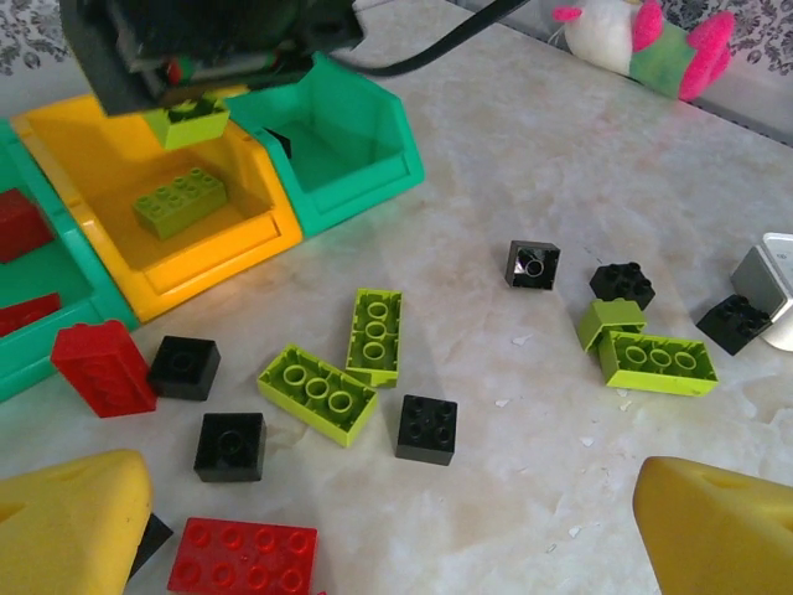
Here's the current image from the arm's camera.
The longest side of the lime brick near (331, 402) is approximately 0.067m.
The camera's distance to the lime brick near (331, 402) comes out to 0.281m.
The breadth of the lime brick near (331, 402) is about 0.036m.
